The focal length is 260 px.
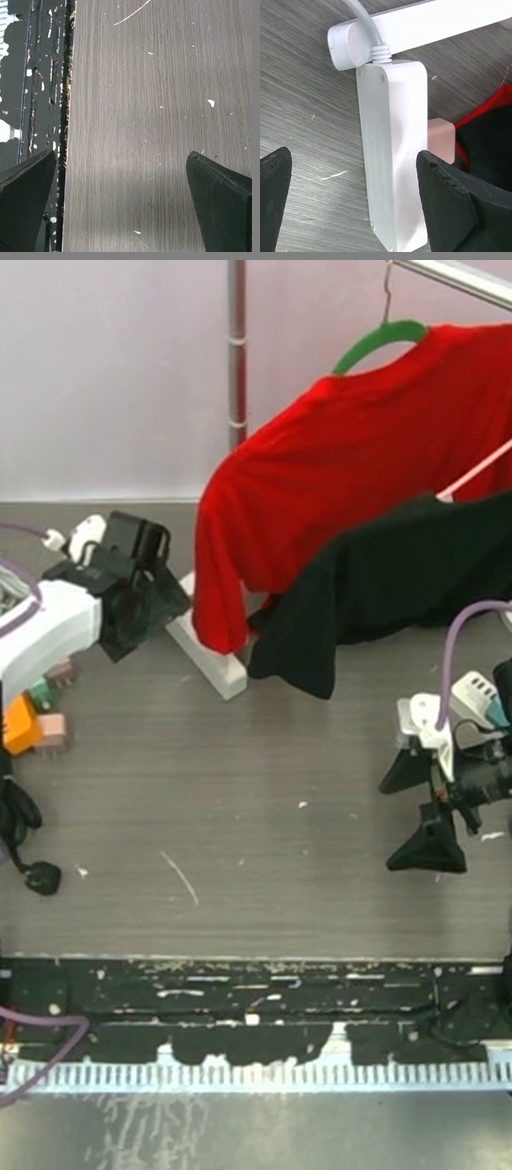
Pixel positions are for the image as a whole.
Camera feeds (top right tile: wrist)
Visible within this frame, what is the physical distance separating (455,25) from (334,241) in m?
0.213

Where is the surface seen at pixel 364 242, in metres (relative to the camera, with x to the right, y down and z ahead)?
(-0.022, 0.115, 0.254)

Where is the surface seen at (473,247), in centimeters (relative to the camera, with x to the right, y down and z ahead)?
(2.6, 3.7, 8.1)

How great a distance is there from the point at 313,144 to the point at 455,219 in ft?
0.448

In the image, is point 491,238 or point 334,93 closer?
point 491,238

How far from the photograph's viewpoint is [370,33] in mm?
170

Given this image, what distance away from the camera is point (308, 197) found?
0.214m

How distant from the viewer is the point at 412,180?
19.1cm

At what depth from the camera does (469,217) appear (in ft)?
0.275

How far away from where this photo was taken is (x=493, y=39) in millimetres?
253

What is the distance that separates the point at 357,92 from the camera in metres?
0.206

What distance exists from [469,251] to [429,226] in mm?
44

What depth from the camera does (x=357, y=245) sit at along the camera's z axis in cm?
25.1

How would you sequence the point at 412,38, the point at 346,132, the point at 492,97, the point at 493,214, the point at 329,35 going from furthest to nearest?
the point at 492,97 → the point at 346,132 → the point at 412,38 → the point at 329,35 → the point at 493,214

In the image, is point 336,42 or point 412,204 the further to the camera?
point 412,204

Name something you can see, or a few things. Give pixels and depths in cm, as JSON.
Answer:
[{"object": "white socket strip", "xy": [391, 160], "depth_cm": 17.9}]

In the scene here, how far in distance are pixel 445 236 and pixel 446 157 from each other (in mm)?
132

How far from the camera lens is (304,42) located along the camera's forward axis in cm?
17.8
